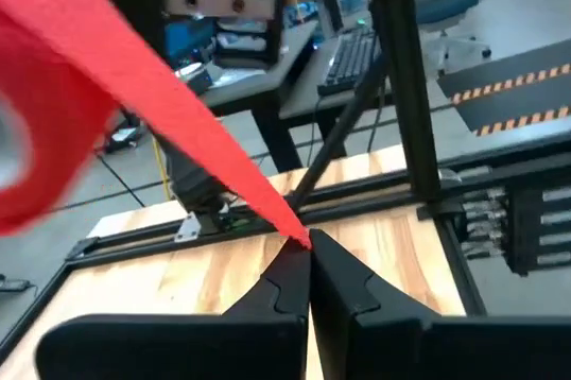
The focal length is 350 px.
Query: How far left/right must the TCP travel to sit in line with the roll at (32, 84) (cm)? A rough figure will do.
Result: 5 cm left
